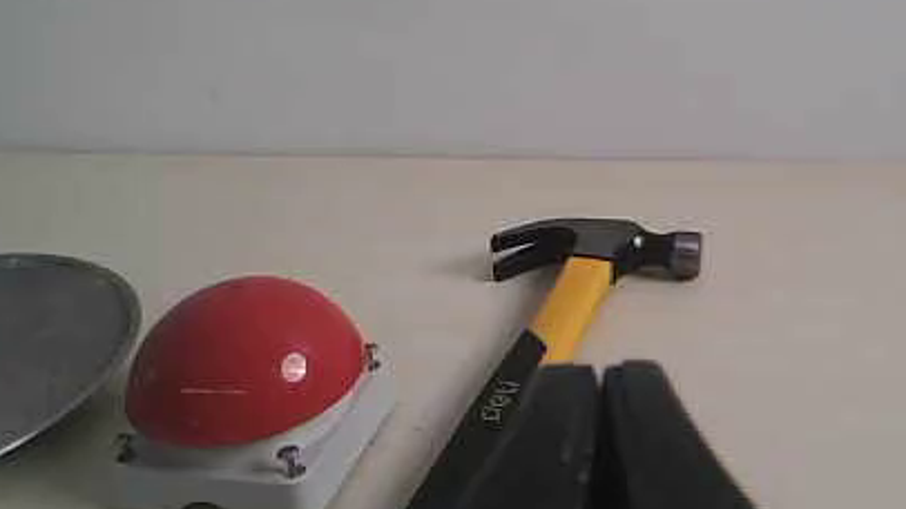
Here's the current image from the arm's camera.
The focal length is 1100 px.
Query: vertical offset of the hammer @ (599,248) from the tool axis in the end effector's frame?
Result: 5.5in down
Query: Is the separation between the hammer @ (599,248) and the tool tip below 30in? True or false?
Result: True
